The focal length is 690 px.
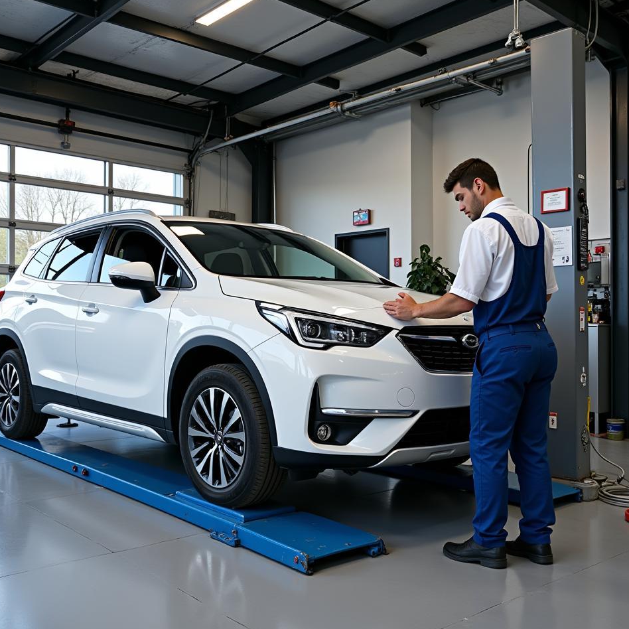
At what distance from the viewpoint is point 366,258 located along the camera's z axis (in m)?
9.85

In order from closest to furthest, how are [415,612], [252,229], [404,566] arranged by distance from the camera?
[415,612]
[404,566]
[252,229]

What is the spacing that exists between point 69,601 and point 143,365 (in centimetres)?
142

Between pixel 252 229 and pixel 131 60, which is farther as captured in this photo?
pixel 131 60

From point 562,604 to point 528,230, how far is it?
1.46m

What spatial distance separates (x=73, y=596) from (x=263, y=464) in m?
0.90

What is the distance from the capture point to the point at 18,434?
5091 mm

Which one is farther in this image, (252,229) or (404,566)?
(252,229)

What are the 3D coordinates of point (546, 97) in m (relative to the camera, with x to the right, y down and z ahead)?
(1.49, -1.40, 4.47)

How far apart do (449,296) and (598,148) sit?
17.2 feet

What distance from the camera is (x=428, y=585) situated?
2.66 m

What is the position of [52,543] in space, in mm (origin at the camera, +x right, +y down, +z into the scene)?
(-1160, 1016, 3064)

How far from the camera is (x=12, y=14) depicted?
741 cm

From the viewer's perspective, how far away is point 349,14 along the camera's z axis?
7.30 metres

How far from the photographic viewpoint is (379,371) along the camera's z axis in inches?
114

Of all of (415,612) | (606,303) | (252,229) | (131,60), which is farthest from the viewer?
(131,60)

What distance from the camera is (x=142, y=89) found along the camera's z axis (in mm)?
9698

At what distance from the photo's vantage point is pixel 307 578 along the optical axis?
269 centimetres

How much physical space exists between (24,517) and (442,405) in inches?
84.7

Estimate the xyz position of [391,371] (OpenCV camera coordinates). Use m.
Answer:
(0.32, 0.24, 2.91)

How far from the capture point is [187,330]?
337 centimetres

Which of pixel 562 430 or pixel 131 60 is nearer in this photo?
pixel 562 430

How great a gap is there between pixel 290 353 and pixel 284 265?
114 centimetres
